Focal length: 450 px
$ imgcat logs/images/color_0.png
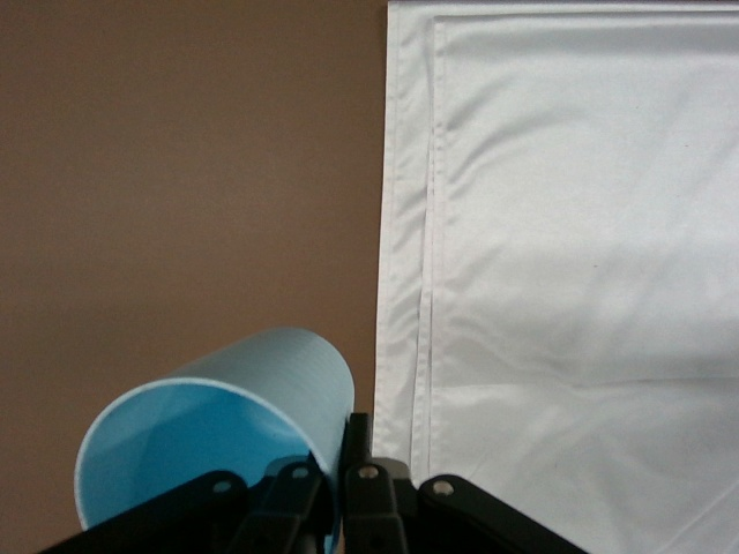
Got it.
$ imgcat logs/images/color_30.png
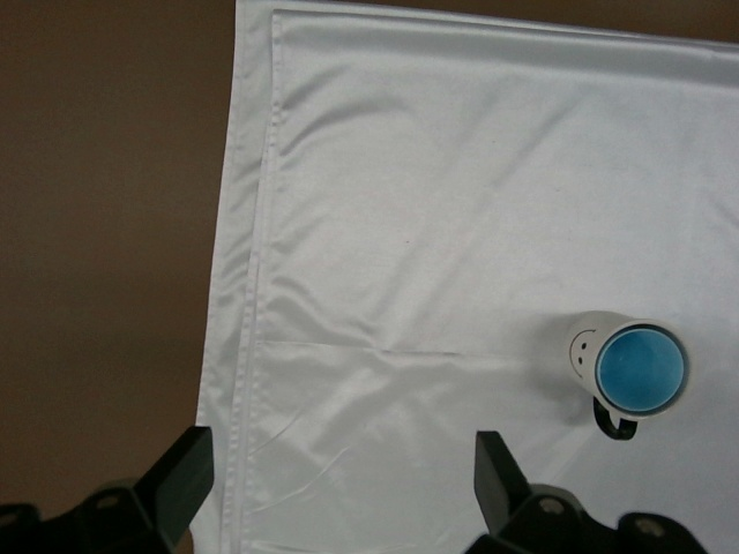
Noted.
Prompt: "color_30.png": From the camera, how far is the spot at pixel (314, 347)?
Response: 505 mm

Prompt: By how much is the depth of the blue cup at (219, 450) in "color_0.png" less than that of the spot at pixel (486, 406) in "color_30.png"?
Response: 311 mm

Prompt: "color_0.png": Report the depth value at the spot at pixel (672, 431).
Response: 463 mm

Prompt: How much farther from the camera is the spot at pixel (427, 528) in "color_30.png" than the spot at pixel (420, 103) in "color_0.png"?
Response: 88 mm

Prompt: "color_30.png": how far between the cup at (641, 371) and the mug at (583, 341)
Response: 55 mm

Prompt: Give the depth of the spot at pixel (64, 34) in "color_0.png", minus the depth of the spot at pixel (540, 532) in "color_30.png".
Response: 331 mm

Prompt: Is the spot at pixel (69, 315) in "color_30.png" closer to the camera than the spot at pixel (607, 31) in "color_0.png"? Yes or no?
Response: no

